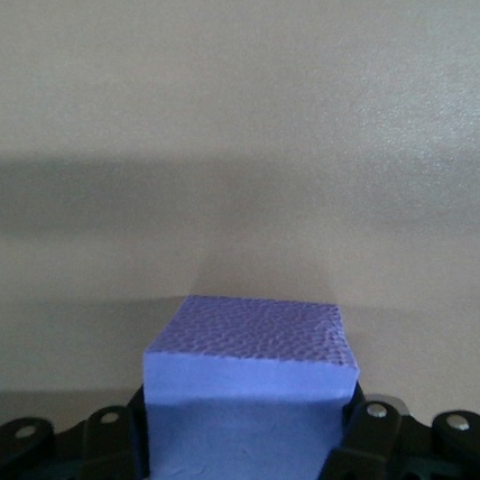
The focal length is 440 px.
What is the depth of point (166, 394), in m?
0.115
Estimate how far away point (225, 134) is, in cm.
16.5
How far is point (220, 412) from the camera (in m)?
0.115
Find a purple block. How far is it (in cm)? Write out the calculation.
Position in the image: (251, 378)
Edge pixels: (145, 388), (353, 388)
Apparent size = 353 − 145 = 208 px
Actual size ≈ 5.6 cm
Distance = focal length × actual size ÷ apparent size = 440 × 5.6 ÷ 208 = 11.8 cm
